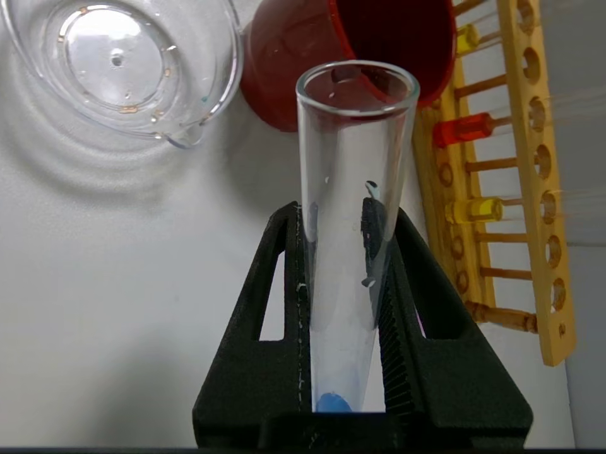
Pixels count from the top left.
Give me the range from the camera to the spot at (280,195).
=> 24.5 centimetres
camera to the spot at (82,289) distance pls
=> 18.1 centimetres
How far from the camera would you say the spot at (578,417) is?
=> 48.5 centimetres
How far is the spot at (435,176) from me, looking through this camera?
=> 31.2 centimetres
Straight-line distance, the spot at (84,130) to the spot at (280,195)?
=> 10.8 centimetres
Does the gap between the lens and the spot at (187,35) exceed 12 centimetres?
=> yes
